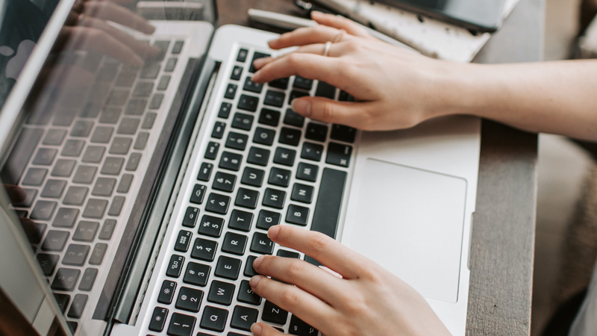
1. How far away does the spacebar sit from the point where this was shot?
0.455 m
